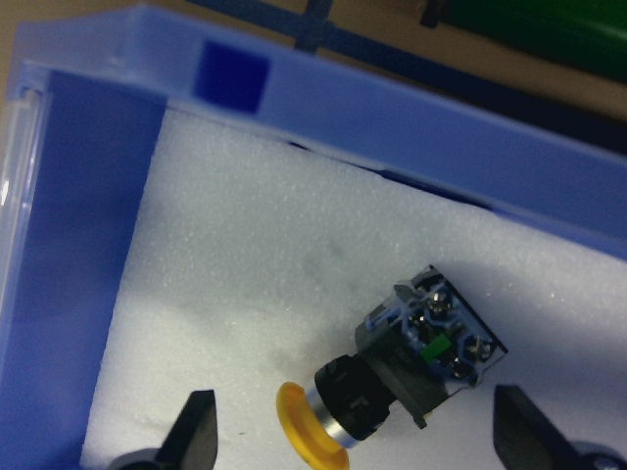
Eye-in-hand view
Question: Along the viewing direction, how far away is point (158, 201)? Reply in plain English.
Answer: It's roughly 7.3 in from the lens.

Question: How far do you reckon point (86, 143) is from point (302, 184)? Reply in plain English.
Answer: It's about 3.1 in.

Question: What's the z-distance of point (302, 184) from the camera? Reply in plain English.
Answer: About 7.0 in.

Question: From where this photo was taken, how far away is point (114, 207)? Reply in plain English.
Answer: It's about 7.0 in away.

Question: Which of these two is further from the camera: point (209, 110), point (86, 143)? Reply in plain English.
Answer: My answer is point (86, 143).

